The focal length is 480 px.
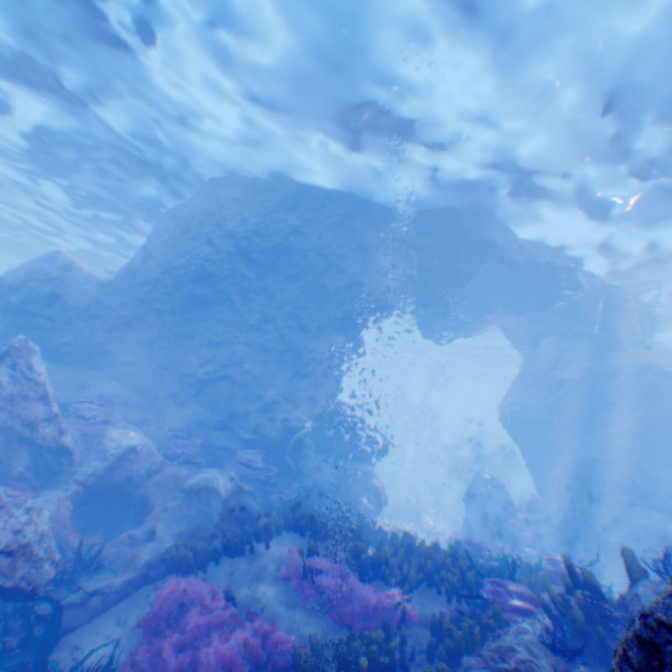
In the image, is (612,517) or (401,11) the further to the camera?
(612,517)

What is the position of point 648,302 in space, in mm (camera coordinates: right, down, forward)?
(15013, -1624, 23714)

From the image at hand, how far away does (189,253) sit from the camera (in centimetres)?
1626

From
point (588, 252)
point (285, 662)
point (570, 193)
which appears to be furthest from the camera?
point (588, 252)

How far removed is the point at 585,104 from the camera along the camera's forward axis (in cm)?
1156

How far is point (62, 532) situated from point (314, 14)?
1201 cm

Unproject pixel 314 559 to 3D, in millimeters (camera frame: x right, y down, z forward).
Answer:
(-438, 4314, 9239)

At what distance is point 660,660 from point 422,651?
680 centimetres

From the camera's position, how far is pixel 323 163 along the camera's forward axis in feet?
52.4

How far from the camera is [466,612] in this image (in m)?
8.07

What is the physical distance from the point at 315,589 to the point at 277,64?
11767 millimetres

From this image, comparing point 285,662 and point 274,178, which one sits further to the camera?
point 274,178

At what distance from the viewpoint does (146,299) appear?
1600 centimetres

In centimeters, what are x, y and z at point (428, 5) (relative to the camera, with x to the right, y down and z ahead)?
(180, -649, 958)

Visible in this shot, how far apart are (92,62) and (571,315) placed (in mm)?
19640

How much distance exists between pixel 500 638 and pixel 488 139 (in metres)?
12.0

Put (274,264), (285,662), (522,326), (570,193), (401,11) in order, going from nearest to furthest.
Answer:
(285,662) → (401,11) → (570,193) → (274,264) → (522,326)

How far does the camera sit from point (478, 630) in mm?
7141

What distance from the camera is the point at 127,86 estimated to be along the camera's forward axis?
13.6m

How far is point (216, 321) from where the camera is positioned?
16.9 meters

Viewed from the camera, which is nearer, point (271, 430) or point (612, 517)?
point (271, 430)

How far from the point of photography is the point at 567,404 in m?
22.5

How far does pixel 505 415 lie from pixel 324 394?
12.8 m
